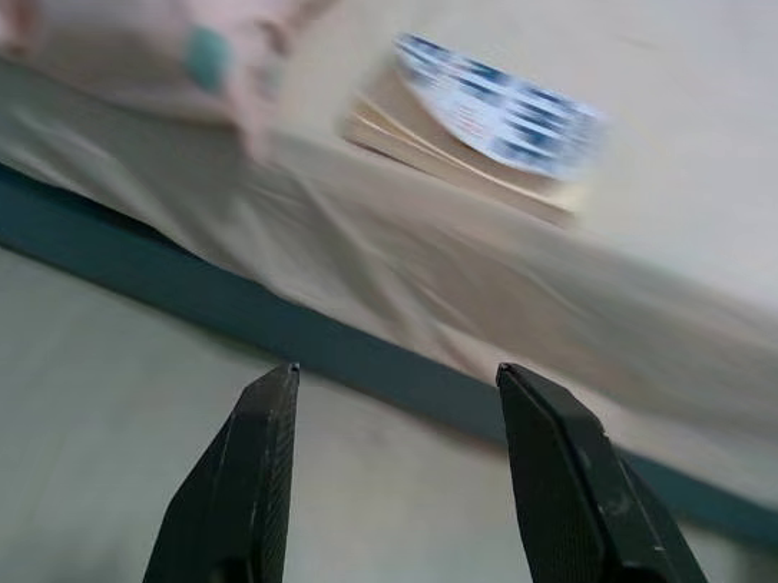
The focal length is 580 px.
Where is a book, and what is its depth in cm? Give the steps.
Pixel: (467, 123)
Opposite edges: (369, 83), (588, 172)
Apparent size = √((588 − 369)² + (172 − 83)²) = 236 px
Physical size ≈ 16.2 cm
Depth = focal length × physical size / apparent size = 580 × 16.2 / 236 = 39.8 cm
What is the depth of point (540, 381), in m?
0.10
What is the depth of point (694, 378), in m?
0.42
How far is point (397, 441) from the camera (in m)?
0.73
